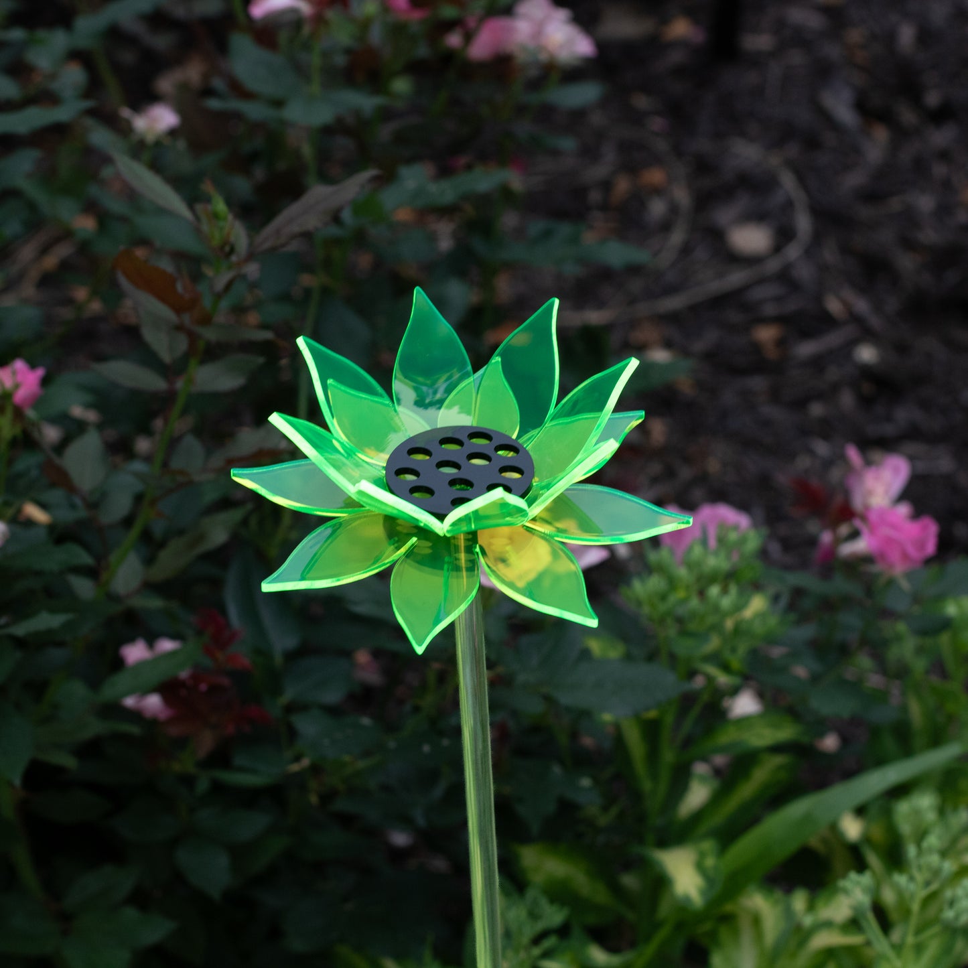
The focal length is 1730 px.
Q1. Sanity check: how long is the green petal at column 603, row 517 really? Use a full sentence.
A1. End to end, the green petal at column 603, row 517 spans about 6.5 cm.

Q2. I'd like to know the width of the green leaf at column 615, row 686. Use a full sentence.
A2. The physical width of the green leaf at column 615, row 686 comes out to 3.4 cm.

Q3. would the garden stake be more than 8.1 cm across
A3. Yep.

